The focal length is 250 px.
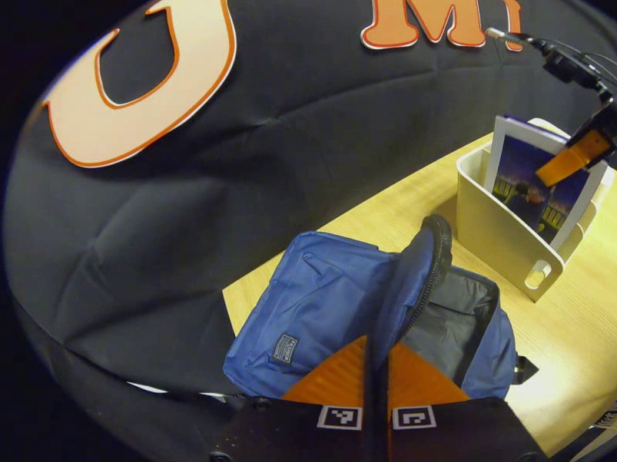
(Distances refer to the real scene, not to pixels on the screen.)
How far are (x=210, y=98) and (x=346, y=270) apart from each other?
34.0 centimetres

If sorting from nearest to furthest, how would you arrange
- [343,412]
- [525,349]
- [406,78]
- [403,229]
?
1. [343,412]
2. [525,349]
3. [406,78]
4. [403,229]

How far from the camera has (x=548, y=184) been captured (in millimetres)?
187

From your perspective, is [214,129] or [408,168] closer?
[214,129]

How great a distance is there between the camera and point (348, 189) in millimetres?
511

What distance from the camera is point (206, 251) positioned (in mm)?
426

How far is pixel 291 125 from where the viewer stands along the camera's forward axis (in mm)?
332

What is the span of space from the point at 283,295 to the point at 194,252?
184 millimetres

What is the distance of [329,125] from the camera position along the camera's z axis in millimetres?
363

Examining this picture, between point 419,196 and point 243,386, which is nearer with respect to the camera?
point 243,386

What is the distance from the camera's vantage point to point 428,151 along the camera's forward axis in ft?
1.777

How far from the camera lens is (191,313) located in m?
0.482

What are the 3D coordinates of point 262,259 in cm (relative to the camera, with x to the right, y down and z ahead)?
(-10.3, 7.0, 53.1)

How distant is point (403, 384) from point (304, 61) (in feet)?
1.227

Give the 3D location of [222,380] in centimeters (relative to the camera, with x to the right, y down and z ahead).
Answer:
(-28.1, 47.0, 55.7)

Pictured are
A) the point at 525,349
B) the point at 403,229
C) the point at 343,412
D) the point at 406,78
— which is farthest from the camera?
the point at 403,229

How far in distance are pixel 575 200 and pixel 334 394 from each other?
1.089 ft

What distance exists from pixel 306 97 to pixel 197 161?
7.09 inches

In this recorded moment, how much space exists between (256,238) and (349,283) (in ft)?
0.703

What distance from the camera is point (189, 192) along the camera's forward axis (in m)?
0.330

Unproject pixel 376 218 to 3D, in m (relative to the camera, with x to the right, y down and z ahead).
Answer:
(0.156, -0.034, 0.547)

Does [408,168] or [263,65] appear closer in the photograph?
[263,65]

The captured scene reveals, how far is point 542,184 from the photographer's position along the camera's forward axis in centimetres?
19.5
